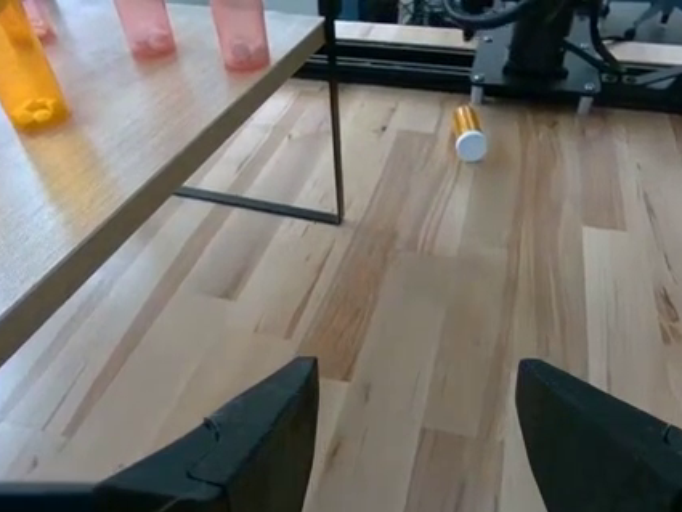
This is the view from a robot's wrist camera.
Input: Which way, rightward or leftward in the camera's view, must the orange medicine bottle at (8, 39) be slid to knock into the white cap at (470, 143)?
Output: Rightward
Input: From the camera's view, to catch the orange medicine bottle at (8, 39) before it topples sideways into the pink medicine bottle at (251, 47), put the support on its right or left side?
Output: Right
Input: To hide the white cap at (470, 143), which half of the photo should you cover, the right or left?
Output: Right
